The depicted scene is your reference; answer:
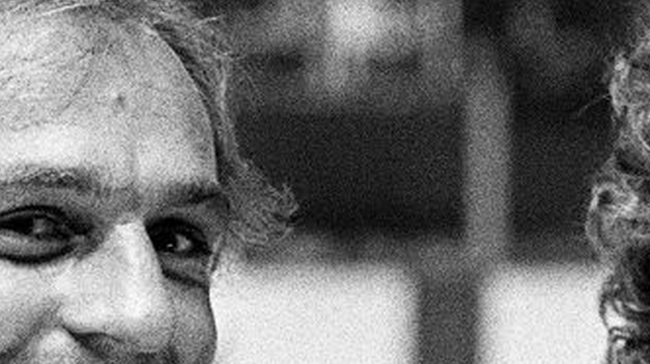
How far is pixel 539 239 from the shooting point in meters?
6.62

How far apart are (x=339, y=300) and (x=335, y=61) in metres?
0.67

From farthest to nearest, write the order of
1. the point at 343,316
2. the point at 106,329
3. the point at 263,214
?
the point at 343,316 > the point at 263,214 > the point at 106,329

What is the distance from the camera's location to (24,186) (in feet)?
6.58

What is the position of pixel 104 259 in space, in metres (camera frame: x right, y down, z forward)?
(-0.18, 0.06, 2.03)

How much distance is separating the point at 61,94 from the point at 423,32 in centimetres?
486

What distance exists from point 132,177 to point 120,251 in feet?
0.20

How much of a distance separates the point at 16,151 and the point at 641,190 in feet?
1.95

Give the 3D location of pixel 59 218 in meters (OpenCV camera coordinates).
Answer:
(-0.21, 0.03, 2.02)

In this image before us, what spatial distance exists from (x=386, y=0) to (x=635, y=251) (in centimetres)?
459

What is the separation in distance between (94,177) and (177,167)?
0.08 metres

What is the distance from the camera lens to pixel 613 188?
92.0 inches

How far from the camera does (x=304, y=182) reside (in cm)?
668

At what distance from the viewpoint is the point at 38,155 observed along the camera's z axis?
6.60 feet

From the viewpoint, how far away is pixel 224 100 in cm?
224

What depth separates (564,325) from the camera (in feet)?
21.3

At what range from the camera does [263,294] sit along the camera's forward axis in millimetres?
6519

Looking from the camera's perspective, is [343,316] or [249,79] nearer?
[249,79]

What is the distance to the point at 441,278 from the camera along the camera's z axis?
650cm

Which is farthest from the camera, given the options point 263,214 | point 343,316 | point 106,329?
point 343,316

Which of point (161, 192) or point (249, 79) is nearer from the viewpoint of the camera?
point (161, 192)

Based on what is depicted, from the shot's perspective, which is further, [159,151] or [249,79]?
[249,79]

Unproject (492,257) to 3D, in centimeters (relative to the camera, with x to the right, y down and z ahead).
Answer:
(43, 19, 656)
